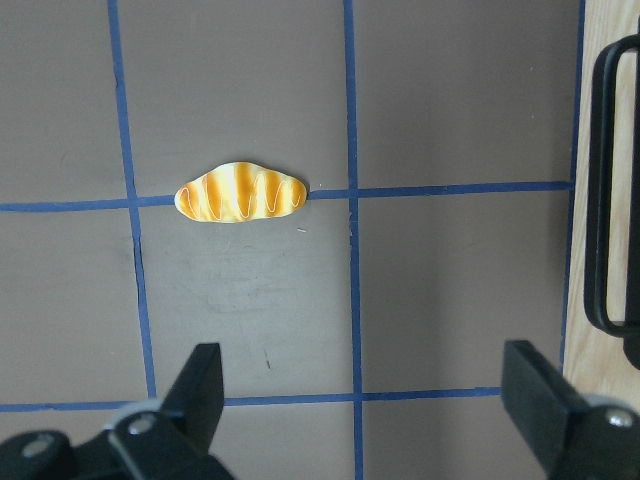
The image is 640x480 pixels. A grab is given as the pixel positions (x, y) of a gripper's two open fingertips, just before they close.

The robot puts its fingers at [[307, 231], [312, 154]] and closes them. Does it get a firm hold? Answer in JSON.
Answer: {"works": false, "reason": "slips"}

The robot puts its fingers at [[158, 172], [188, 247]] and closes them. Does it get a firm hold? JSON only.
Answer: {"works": false, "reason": "slips"}

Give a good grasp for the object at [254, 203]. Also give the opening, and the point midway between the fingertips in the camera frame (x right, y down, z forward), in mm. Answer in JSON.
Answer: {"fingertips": [[238, 151], [245, 229]], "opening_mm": 83, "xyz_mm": [-92, -51, 502]}

